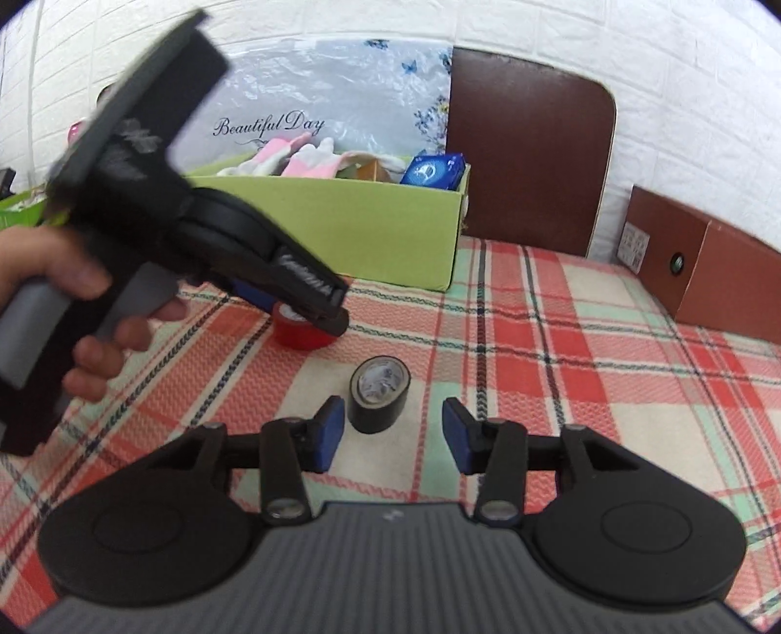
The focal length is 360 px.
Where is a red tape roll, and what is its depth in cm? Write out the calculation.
Pixel: (294, 333)
Edges: (272, 317), (320, 348)
Apparent span = sqrt((320 - 272)**2 + (348 - 317)**2) = 57 px
Real span ~ 3.8 cm
Distance = focal length * real span / apparent span = 360 * 3.8 / 57 = 24.0 cm
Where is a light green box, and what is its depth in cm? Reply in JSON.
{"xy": [380, 232], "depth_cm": 29.6}
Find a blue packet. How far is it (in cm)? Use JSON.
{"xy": [438, 170], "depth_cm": 33.8}
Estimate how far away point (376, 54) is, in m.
0.36
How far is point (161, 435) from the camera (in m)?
0.16
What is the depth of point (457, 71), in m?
0.36
